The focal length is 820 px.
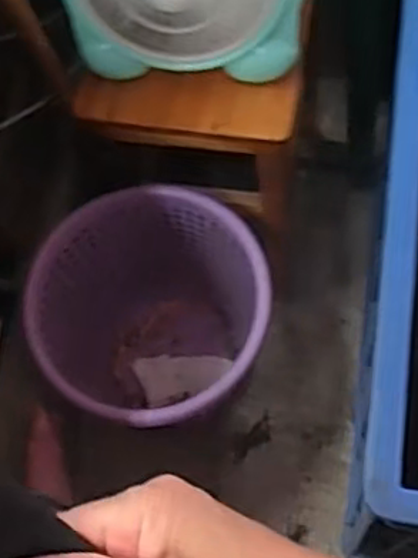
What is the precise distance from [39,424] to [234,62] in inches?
16.86

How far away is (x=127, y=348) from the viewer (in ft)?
3.758

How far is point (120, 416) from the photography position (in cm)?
87.8

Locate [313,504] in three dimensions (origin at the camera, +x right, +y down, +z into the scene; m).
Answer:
(0.136, 0.296, 1.078)

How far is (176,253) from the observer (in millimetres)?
1161

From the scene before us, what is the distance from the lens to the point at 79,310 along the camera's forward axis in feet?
3.475

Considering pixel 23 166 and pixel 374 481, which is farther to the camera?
pixel 23 166

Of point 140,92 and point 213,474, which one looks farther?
point 213,474

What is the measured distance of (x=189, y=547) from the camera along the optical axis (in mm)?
285

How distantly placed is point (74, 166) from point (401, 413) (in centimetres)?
56.8

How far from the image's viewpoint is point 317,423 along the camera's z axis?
1126mm

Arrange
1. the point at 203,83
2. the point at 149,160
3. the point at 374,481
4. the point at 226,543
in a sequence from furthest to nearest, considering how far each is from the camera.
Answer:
the point at 149,160 > the point at 203,83 > the point at 374,481 > the point at 226,543

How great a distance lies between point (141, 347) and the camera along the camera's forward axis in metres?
1.155

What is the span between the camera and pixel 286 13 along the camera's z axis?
76.8 cm

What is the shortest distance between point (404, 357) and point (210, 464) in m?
0.442

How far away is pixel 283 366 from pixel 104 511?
0.879 metres

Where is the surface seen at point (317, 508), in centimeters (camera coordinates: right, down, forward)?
(14.1, 30.1, 107.5)

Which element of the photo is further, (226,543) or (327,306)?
(327,306)

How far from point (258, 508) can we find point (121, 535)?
0.823 metres

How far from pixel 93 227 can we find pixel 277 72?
303 mm

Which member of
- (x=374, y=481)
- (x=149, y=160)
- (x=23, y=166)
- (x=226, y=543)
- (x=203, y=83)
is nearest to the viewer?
(x=226, y=543)

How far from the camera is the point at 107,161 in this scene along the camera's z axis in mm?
1070

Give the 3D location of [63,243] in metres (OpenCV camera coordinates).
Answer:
(-0.173, -0.042, 0.965)
